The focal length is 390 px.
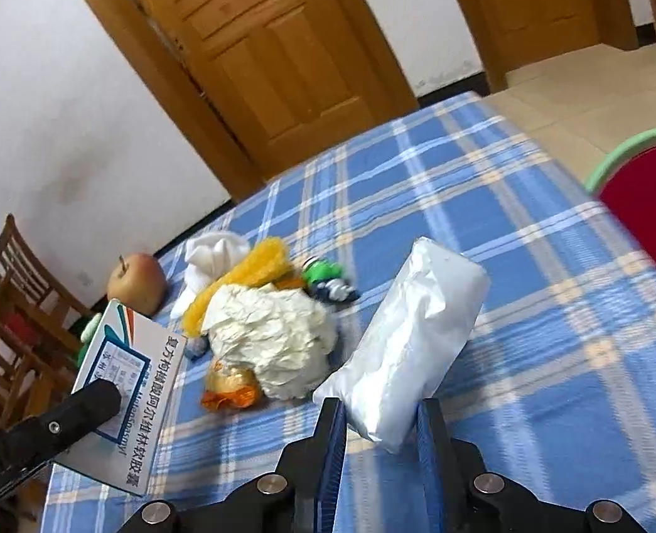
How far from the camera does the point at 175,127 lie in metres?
1.610

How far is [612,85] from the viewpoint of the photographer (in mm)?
1199

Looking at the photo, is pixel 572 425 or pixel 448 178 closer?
pixel 572 425

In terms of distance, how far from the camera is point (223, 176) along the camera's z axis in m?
1.803

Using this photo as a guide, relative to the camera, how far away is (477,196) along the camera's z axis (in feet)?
0.787

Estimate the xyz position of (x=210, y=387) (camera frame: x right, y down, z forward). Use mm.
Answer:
(-72, 70, 217)

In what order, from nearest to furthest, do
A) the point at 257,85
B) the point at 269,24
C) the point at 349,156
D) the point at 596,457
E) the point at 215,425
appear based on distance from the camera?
the point at 596,457 → the point at 215,425 → the point at 349,156 → the point at 269,24 → the point at 257,85

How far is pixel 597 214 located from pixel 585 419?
119 millimetres

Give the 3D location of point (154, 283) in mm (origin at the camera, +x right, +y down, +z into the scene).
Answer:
(-182, 13, 376)

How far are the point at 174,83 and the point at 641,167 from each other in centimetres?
180.6

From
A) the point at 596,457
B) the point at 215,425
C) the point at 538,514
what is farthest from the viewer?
the point at 215,425

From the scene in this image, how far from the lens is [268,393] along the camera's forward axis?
0.605 feet

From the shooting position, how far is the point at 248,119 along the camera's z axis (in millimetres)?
1903

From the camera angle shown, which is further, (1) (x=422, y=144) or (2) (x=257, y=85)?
(2) (x=257, y=85)

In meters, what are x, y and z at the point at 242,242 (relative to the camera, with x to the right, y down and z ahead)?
(-0.071, -0.020, 0.318)

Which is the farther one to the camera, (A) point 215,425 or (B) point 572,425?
(A) point 215,425

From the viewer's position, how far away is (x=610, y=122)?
41.32 inches

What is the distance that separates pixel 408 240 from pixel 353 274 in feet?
0.135

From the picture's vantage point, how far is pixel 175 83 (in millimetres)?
1553

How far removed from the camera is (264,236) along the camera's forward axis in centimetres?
35.7

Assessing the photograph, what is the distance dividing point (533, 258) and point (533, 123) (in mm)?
1379

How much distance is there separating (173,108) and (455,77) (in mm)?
1262

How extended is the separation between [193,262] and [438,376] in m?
0.224
